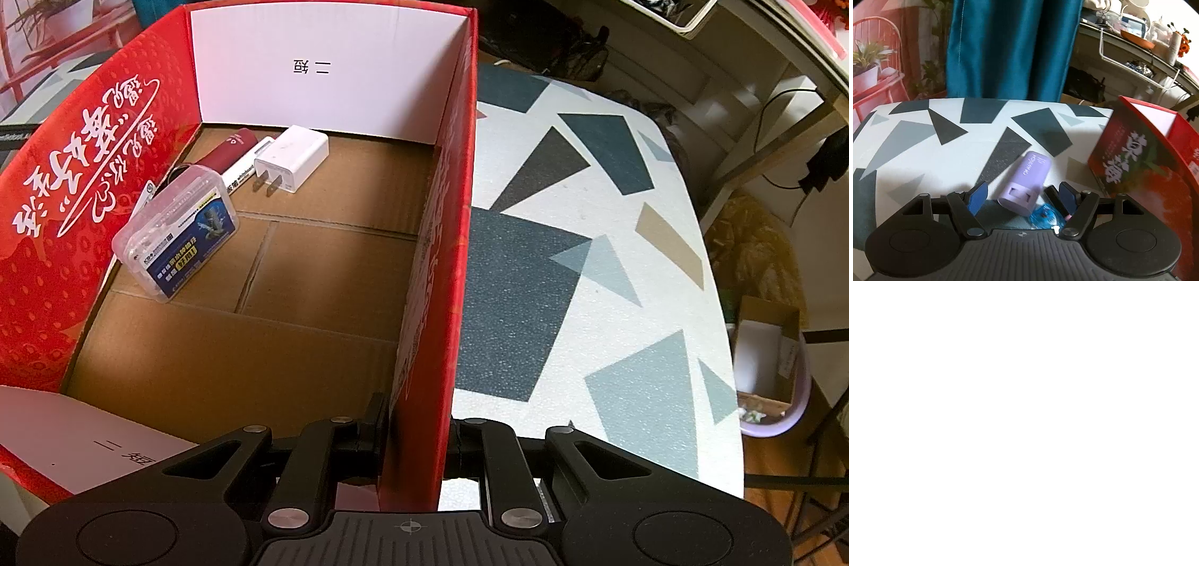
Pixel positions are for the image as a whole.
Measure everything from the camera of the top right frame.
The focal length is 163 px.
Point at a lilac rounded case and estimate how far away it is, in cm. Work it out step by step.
Pixel: (1026, 184)
Edge pixels: (1012, 175), (1042, 190)
Span in the image = sqrt((1042 - 1012)^2 + (190 - 175)^2) = 34 px
Actual span: about 3.8 cm
Depth = focal length * actual span / span in the image = 163 * 3.8 / 34 = 18.2 cm
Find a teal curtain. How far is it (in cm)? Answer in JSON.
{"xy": [1009, 47], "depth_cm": 28.8}
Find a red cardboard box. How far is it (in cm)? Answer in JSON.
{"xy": [1140, 172], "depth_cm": 14.1}
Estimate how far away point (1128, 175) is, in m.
0.160
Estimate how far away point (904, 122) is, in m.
0.257
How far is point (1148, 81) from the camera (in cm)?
43.0
